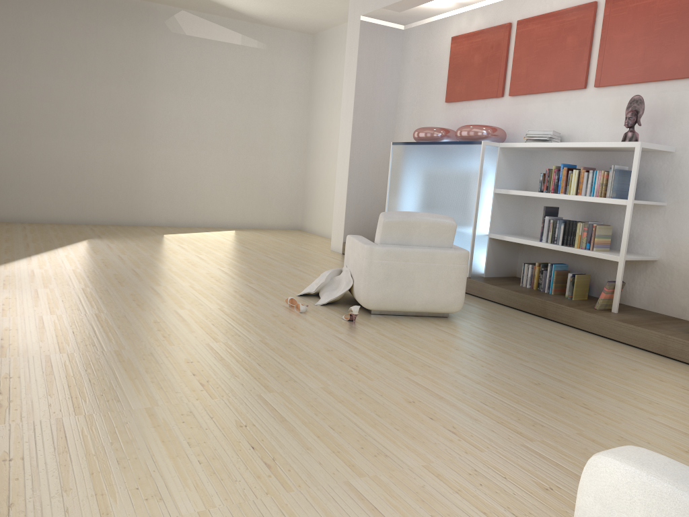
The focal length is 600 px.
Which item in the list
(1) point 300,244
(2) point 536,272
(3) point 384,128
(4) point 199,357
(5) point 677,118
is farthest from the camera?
(1) point 300,244

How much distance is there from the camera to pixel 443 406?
3.01 metres

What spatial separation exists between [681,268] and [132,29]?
8.48 meters

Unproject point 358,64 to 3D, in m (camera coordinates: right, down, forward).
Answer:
(0.20, -2.63, 8.11)

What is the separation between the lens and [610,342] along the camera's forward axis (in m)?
4.59

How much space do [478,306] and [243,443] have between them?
3542 mm

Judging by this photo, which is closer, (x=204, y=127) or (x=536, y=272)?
(x=536, y=272)

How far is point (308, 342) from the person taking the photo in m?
3.96

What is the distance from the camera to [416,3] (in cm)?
724

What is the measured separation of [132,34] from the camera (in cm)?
946

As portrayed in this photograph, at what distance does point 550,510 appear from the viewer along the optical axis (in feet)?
6.94

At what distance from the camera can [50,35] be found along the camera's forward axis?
8.91 metres

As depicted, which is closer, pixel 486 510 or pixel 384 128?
pixel 486 510

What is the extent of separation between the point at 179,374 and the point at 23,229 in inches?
254

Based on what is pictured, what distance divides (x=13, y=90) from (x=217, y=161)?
3217 mm

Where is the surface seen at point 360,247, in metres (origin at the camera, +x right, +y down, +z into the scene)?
(0.13, -0.09, 4.90)

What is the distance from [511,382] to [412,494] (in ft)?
4.96

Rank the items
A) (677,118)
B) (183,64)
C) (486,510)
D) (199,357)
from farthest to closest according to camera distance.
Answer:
(183,64) → (677,118) → (199,357) → (486,510)

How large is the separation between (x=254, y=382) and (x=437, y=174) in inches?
161

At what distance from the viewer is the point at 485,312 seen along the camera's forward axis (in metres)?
5.32

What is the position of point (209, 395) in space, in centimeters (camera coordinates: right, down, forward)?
(-66, 67, 292)

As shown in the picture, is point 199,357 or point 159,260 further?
point 159,260

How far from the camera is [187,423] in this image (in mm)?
2591
